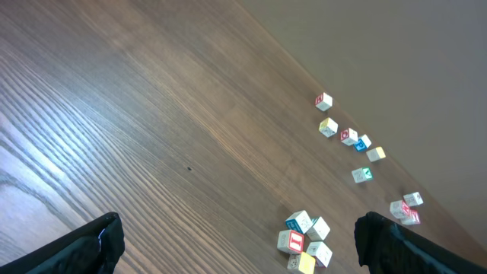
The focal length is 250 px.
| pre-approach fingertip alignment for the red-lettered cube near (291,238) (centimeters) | 8 right; 25 down |
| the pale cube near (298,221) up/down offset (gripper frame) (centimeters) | 24 down |
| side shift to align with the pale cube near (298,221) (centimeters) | 9 right |
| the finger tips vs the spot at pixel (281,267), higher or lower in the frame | higher |
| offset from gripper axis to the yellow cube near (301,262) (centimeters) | 9 right; 28 down |
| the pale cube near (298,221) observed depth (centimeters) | 42 |
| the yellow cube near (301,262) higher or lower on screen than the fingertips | lower |
